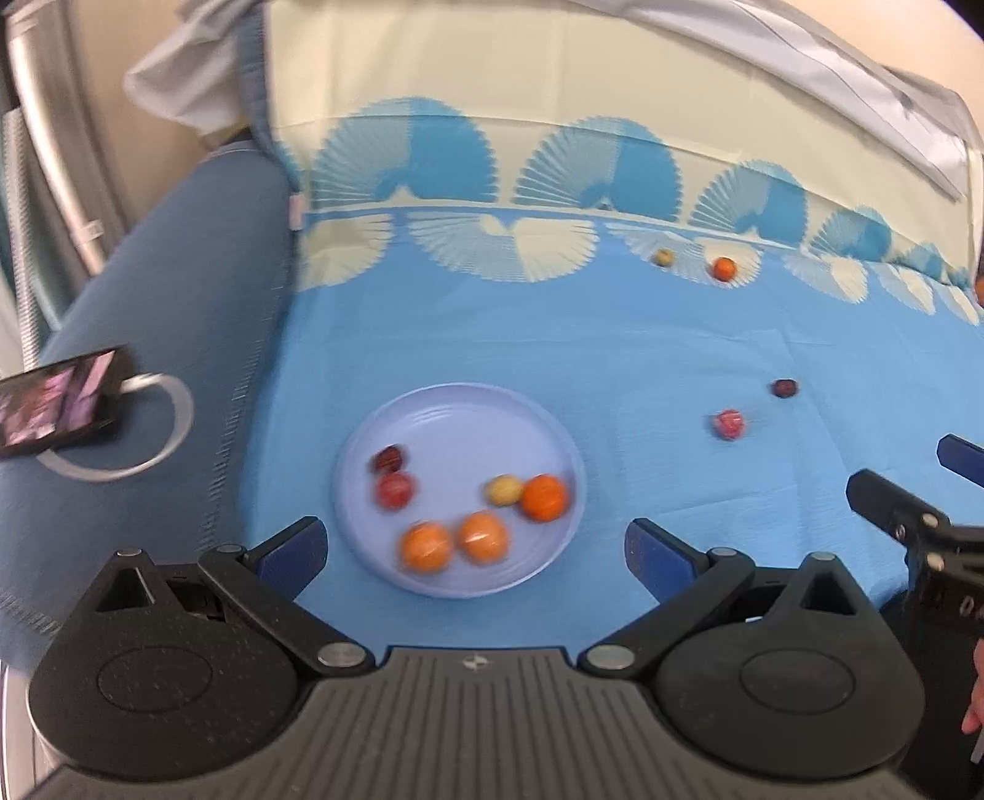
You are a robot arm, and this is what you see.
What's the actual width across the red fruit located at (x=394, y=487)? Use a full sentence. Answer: The red fruit located at (x=394, y=487) is roughly 3.2 cm across.
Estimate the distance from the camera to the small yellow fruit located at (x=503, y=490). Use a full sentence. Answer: Along the camera's viewing axis, the small yellow fruit located at (x=503, y=490) is 36.7 cm out.
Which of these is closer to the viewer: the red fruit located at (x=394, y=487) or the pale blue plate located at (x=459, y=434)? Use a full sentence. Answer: Of the red fruit located at (x=394, y=487) and the pale blue plate located at (x=459, y=434), the lower depth value goes to the red fruit.
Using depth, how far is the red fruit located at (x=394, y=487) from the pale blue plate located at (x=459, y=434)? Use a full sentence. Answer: The 3D distance between the red fruit located at (x=394, y=487) and the pale blue plate located at (x=459, y=434) comes to 8.6 cm.
